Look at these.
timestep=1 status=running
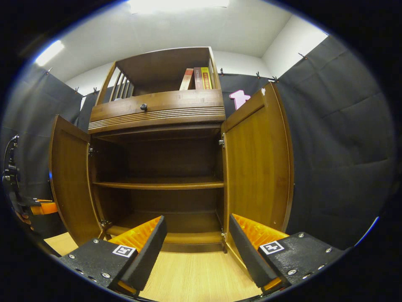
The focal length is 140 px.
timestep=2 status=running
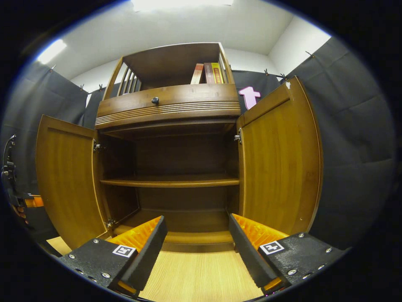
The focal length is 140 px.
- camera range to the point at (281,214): 20.6 cm
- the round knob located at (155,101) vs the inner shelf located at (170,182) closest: The round knob
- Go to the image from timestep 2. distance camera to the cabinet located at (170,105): 43.0 cm
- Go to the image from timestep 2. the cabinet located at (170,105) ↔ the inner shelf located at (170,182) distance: 31.6 cm
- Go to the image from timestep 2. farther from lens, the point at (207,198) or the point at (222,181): The point at (207,198)
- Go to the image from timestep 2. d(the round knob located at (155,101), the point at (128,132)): 19.3 cm
